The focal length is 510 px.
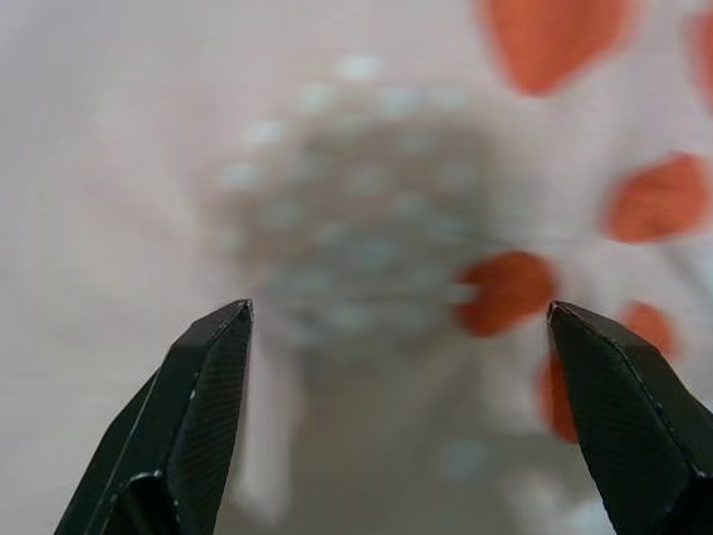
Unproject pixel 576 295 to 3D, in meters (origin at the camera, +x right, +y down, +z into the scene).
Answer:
(0.052, 0.006, 0.120)

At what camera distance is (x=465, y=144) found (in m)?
0.120

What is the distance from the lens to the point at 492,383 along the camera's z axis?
12.0cm

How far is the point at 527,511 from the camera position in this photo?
11.5 centimetres

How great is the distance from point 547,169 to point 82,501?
110mm

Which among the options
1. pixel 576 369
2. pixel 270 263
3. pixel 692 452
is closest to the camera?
pixel 692 452

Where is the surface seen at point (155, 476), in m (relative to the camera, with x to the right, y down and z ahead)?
(-0.026, 0.027, 0.067)

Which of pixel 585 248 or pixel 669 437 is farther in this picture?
pixel 585 248

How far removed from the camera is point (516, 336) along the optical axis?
121 millimetres

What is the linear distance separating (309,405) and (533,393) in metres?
0.053

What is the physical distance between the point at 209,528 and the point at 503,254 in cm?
8.4

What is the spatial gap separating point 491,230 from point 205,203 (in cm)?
7.1

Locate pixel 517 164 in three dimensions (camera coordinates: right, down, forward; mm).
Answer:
(38, -25, 120)

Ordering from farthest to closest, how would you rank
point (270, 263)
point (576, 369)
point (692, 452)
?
point (270, 263), point (576, 369), point (692, 452)

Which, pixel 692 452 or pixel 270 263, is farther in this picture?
pixel 270 263

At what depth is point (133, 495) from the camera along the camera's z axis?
6.6 cm

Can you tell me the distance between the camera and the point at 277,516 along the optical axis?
4.53 inches

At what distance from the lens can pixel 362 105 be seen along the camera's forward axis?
12.3cm

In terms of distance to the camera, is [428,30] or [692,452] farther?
[428,30]

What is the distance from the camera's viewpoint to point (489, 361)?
121 millimetres

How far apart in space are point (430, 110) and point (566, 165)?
34mm

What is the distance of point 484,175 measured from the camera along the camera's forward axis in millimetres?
121

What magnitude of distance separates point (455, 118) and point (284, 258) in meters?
0.053
